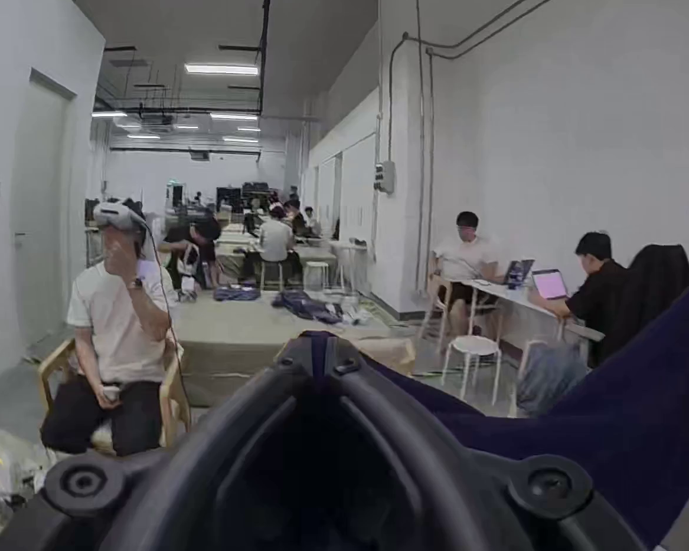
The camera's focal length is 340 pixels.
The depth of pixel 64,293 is 2.49 m.
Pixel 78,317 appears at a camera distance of 1.08 m.
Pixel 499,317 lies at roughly 2.82 m from the camera.
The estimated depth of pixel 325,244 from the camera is 6.25 m.
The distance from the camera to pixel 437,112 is 3.44 m.
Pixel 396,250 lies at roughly 3.91 m from the camera.
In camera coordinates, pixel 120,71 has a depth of 6.03 m.
